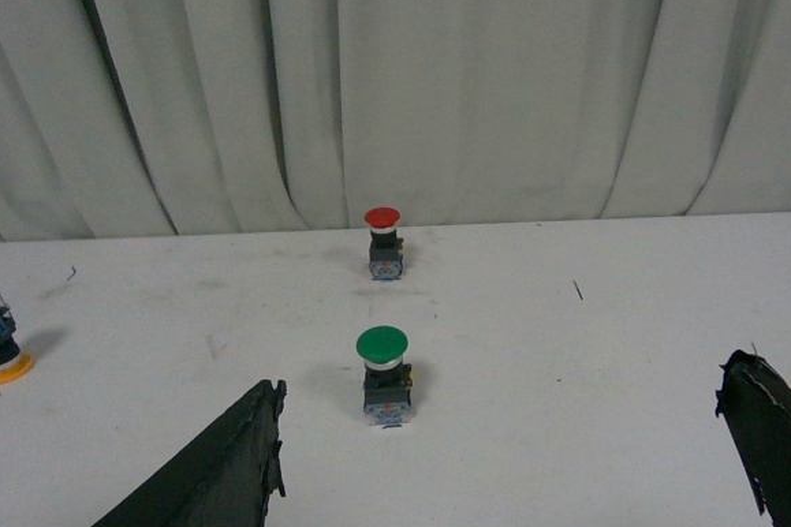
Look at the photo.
Operator: Would you say the green-capped button at pixel (381, 346) is wider than 5 cm? Write 1 for yes and 0 for no.
Robot: 0
Operator: The green-capped button at pixel (381, 346) — depth?
Robot: about 39.4 cm
